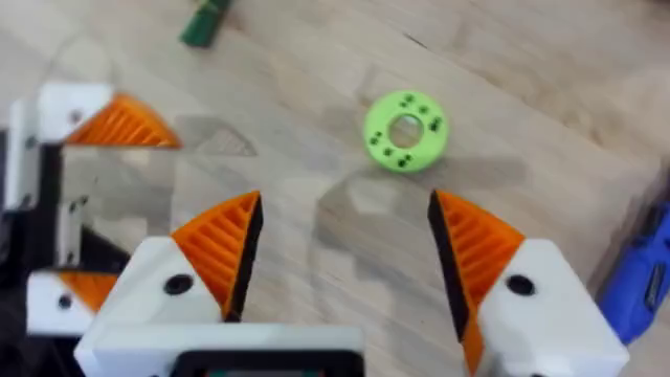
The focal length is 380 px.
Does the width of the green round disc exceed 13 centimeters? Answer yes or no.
no
